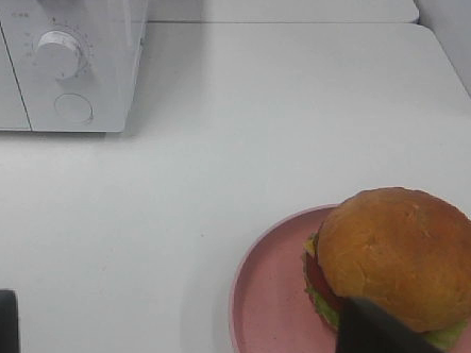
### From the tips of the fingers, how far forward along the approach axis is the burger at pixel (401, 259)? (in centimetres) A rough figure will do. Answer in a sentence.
Along where the gripper points, the separation between its tips and the burger at pixel (401, 259) is 17 centimetres.

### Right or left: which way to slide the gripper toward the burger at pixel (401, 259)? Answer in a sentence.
Compared with the jaws, the burger at pixel (401, 259) is off to the right.

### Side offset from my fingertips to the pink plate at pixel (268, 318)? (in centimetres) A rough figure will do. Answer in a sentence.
Lining my fingers up with the pink plate at pixel (268, 318) takes a sideways move of 7 centimetres right.

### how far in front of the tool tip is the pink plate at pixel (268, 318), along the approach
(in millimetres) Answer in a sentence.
The approach depth from the fingertips to the pink plate at pixel (268, 318) is about 225 millimetres.

